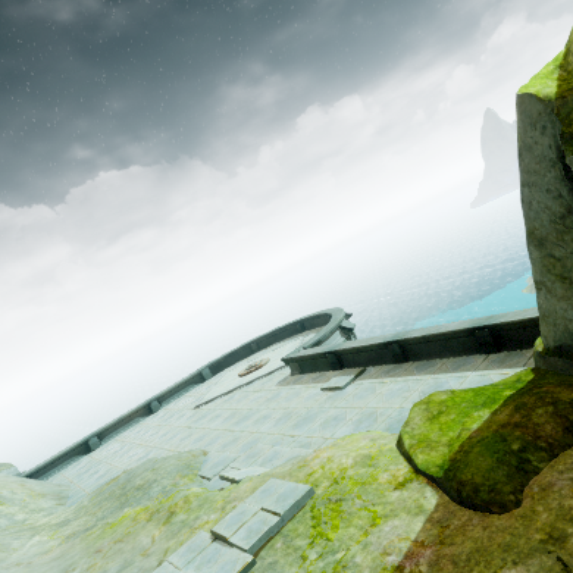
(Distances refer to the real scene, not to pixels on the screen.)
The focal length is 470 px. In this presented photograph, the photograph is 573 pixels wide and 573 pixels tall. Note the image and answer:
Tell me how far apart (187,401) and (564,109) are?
25.8 meters

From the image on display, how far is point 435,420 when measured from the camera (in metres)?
9.48

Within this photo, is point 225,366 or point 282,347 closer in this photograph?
point 282,347

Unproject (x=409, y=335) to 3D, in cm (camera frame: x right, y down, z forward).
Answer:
(416, 157, 1571)

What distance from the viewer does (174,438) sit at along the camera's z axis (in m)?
22.2

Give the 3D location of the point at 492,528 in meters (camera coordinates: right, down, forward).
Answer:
(2.75, 3.14, 6.39)

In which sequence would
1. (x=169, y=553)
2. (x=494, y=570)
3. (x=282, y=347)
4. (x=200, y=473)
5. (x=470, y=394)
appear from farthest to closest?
(x=282, y=347), (x=200, y=473), (x=169, y=553), (x=470, y=394), (x=494, y=570)

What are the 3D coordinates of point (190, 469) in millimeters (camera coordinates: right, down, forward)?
(-2948, 5663, 15965)

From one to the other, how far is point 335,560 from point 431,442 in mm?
2619

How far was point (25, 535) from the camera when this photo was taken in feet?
52.6

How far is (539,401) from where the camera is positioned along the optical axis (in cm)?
800

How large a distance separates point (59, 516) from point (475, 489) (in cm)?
1597

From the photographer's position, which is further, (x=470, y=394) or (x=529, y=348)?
(x=529, y=348)

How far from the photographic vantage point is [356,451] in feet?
34.7

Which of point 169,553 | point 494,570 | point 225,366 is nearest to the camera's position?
point 494,570

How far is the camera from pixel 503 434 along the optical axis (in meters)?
7.70

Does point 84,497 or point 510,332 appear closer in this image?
point 510,332

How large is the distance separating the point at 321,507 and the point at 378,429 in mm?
3758

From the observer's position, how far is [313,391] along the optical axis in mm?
18359

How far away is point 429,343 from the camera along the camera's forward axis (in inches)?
594

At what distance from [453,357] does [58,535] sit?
12835 mm

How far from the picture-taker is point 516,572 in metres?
5.60

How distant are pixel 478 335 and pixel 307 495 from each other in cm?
681
